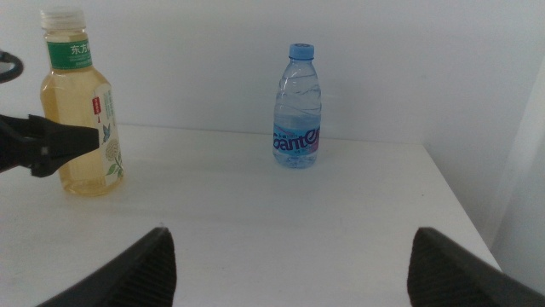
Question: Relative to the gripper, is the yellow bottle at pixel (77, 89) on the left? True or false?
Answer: True

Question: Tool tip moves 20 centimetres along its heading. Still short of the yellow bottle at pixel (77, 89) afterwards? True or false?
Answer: True

